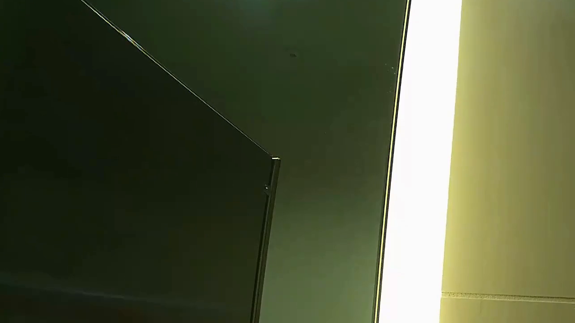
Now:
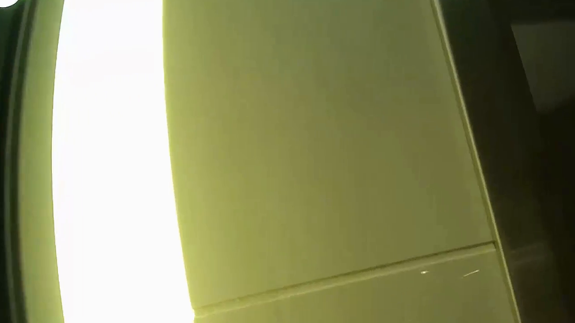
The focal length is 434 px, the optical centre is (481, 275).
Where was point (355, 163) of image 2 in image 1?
[539, 238]
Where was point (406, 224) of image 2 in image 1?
[557, 278]
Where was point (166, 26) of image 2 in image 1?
[451, 134]
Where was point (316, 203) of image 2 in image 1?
[513, 255]
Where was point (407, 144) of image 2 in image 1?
[569, 234]
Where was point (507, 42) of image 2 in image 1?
out of view
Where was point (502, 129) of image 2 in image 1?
out of view
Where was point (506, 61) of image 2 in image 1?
out of view
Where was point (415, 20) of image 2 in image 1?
out of view
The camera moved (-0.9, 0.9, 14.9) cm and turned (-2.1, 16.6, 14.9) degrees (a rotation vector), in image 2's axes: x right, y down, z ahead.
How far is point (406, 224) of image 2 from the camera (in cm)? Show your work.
In image 1: (557, 278)
Lens distortion: small
Without the rotation = (557, 278) rotated by (2.1, -16.6, -14.9) degrees = (428, 259)
Disparity in y = 259 - 224 = 35 px
Pixels from centre = 259 - 275 = -16 px
Depth = (focal length * move down - pixels from centre * move ahead) / disparity = (434 * 0.9 - (-16) * 14.9) / 35 = (390.6 - (-238.4)) / 35 = 629 / 35 = 18.0 cm
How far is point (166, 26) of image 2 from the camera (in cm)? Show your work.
In image 1: (451, 134)
Lens distortion: too large to triangulate
Estimated depth: about 16.4 cm
